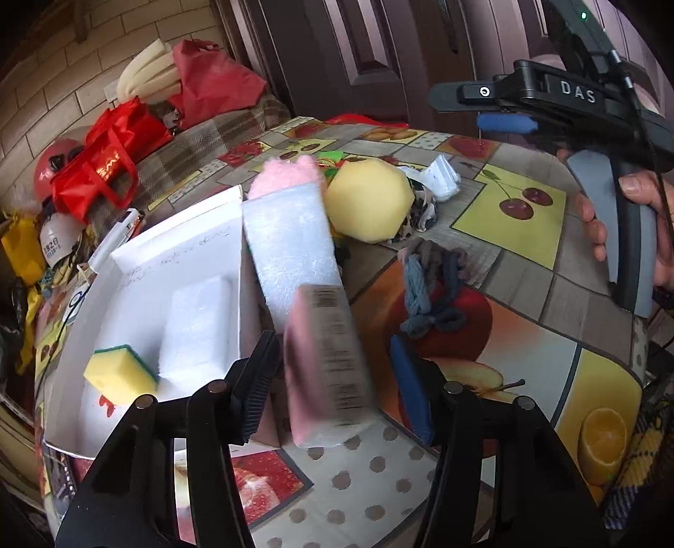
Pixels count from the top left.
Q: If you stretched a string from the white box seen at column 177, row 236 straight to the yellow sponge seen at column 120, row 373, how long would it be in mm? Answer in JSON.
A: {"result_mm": 230}
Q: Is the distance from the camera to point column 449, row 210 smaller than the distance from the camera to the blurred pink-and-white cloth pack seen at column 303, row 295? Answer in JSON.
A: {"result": false}
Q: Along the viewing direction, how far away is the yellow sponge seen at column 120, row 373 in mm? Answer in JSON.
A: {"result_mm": 129}
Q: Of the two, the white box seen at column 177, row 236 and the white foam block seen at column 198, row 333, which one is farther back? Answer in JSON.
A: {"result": "white box"}
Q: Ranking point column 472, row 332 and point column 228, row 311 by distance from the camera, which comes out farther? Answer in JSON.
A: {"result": "point column 228, row 311"}
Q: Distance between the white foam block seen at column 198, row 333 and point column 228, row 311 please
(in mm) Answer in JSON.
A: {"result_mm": 33}
